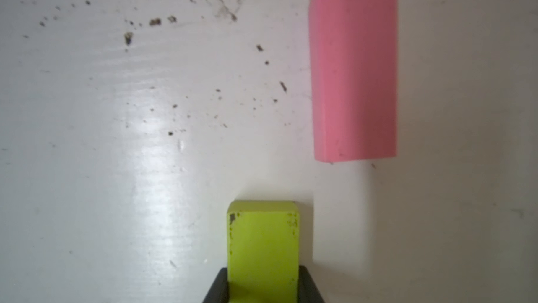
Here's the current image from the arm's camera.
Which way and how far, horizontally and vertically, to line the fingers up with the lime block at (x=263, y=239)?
Go 0 centimetres to the right and 3 centimetres up.
